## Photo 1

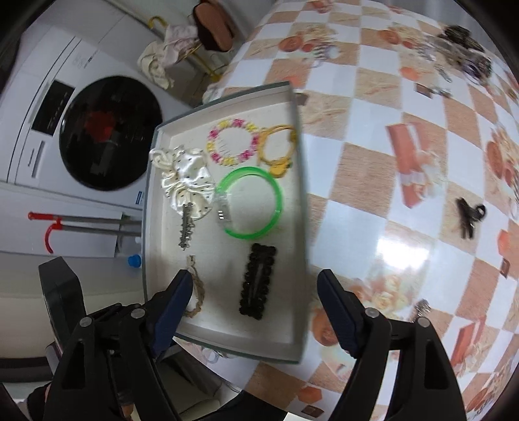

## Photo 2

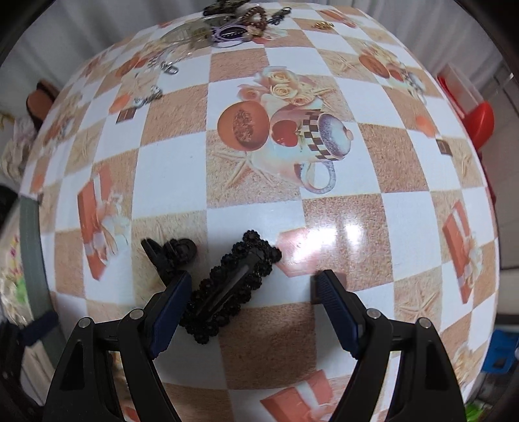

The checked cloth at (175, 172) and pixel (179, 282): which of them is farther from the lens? The checked cloth at (175, 172), it's more distant.
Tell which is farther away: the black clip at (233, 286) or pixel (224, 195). Pixel (224, 195), it's more distant.
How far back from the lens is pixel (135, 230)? 13.4 cm.
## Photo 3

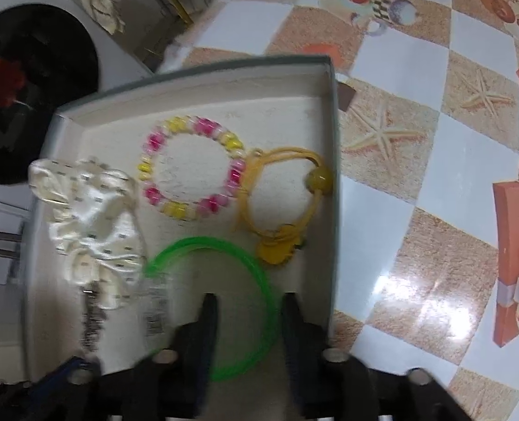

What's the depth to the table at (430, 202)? 13.5 cm.
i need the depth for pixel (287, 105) 16.5 cm, roughly.
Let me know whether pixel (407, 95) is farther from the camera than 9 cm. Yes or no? Yes.
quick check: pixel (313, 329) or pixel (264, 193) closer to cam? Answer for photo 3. That would be pixel (313, 329).
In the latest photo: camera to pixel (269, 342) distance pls About 13.3 cm.
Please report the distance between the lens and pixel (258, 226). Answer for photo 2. I'd say 13.0 cm.
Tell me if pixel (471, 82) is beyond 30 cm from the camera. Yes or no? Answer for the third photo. No.
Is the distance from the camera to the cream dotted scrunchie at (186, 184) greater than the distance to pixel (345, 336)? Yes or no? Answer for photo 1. Yes.
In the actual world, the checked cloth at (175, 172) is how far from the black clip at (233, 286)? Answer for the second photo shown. It's about 9.4 cm.
